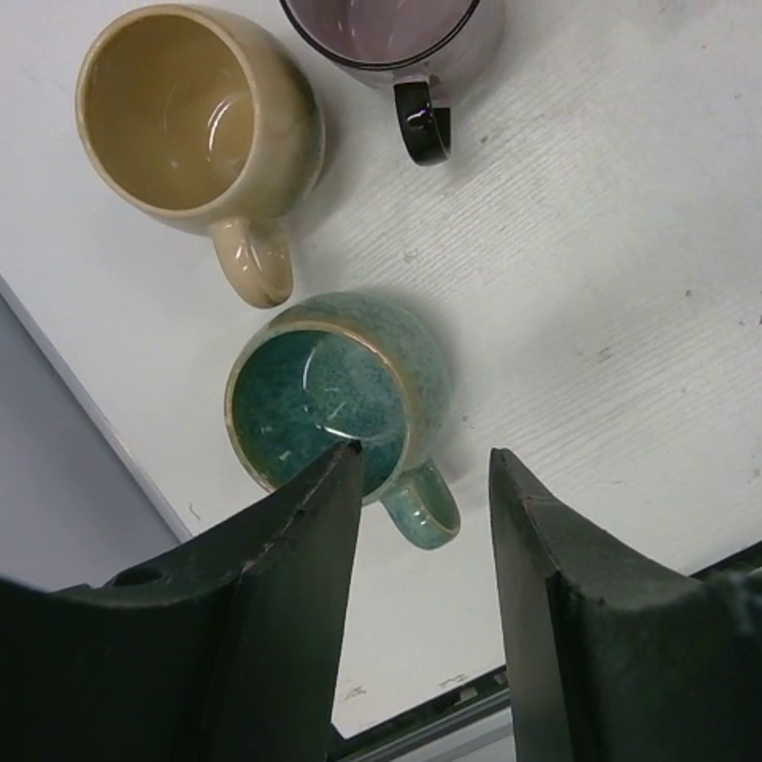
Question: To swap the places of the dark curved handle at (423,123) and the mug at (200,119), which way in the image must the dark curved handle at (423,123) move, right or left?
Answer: Left

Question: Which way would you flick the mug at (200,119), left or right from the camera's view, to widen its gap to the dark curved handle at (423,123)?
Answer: Left

